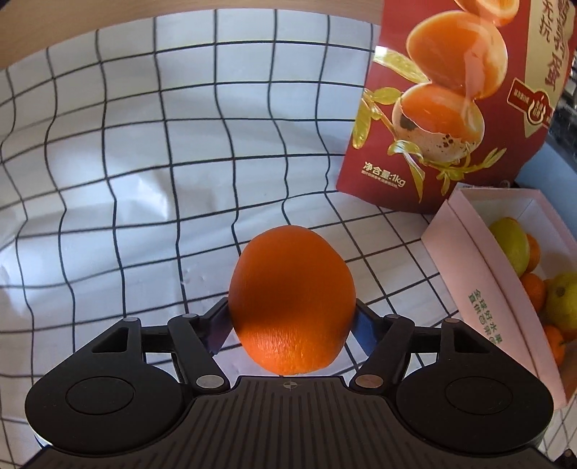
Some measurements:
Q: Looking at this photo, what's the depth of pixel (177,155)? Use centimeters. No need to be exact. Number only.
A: 17
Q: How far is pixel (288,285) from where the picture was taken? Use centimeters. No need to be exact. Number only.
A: 11
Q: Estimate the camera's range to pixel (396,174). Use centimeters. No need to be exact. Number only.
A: 22
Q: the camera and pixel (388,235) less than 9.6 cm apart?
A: No.
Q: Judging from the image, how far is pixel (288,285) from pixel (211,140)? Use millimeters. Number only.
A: 132
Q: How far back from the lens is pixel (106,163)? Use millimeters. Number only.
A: 147
